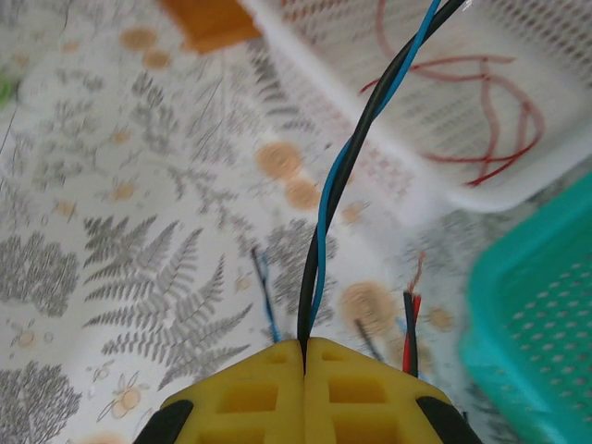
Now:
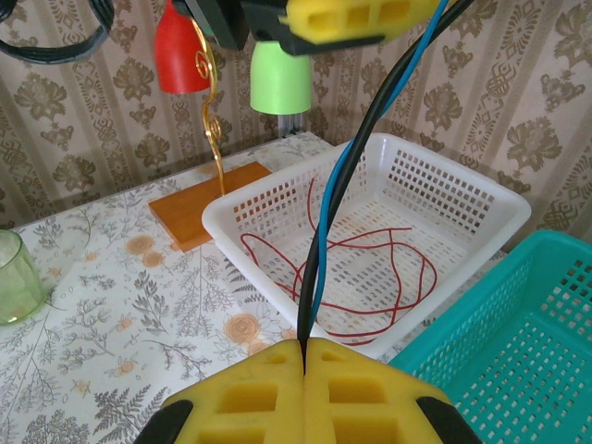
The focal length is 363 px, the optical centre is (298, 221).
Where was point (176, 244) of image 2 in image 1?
[189, 43]
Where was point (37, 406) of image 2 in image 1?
[8, 225]
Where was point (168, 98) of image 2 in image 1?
out of view
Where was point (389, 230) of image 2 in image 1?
[481, 60]
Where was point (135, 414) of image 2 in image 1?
[137, 250]
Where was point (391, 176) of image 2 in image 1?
out of view
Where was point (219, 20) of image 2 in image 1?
moved
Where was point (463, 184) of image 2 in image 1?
out of view
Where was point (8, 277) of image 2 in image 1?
out of view
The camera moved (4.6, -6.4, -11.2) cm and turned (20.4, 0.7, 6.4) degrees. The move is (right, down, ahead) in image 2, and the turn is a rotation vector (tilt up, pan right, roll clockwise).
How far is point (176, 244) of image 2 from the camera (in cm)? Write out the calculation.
In image 1: (189, 43)
Lens distortion: small
With the camera's turn undone = (189, 43) rotated by (-20.4, -0.7, -6.4) degrees = (184, 196)
Disparity in y = 196 − 244 = -48 px
Pixels from centre = 196 − 221 = -25 px
Depth = (focal length × move down − pixels from centre × move ahead) ÷ disparity = (363 × (-6.4) − (-25) × (-11.2)) ÷ (-48) = (-2323.2 − 280) ÷ (-48) = -2603.2 ÷ (-48) = 54.2 cm
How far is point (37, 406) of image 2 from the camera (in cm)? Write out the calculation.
In image 1: (8, 225)
Lens distortion: small
With the camera's turn undone = (8, 225) rotated by (-20.4, -0.7, -6.4) degrees = (-16, 399)
Disparity in x = -16 − 37 = -53 px
Pixels from centre = -16 − 298 = -314 px
Depth = (focal length × move right − pixels from centre × move ahead) ÷ disparity = (363 × 4.6 − (-314) × (-11.2)) ÷ (-53) = (1669.8 − 3516.8) ÷ (-53) = -1847 ÷ (-53) = 34.8 cm
